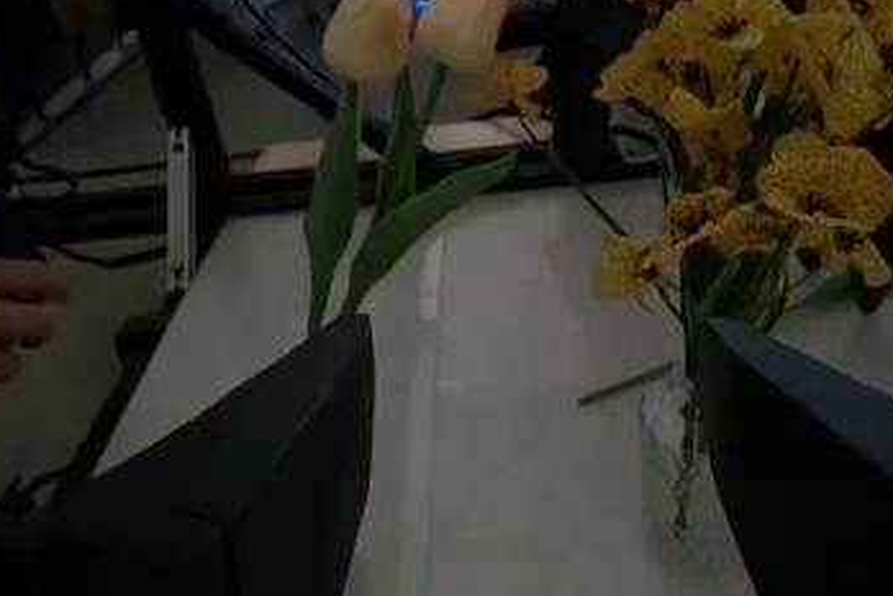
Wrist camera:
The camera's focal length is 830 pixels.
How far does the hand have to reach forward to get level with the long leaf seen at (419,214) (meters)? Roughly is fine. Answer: 0.19 m
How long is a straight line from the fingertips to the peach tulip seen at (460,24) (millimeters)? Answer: 203 mm
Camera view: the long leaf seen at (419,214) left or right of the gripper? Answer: Left
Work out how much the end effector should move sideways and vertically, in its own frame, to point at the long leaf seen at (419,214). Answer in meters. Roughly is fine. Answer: Left by 0.03 m, down by 0.06 m
